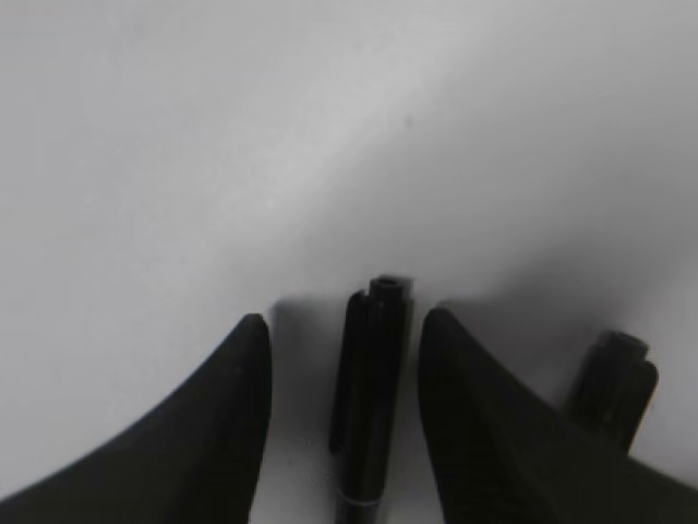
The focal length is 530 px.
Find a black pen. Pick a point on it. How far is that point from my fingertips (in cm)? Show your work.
Where the fingertips would meet: at (346, 354), depth: about 12.1 cm
Black pen: at (370, 370), depth: about 11.9 cm
Ahead = object depth - fingertip depth = 11.9 - 12.1 = -0.2 cm
Right of the fingertips: about 0.5 cm
Down from the fingertips: about 0.3 cm
Total distance = sqrt(ahead^2 + right^2 + down^2) = sqrt((-0.2)^2 + 0.5^2 + 0.3^2) = 0.6 cm
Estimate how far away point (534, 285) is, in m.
0.118
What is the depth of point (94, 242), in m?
0.135
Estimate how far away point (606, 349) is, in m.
0.112
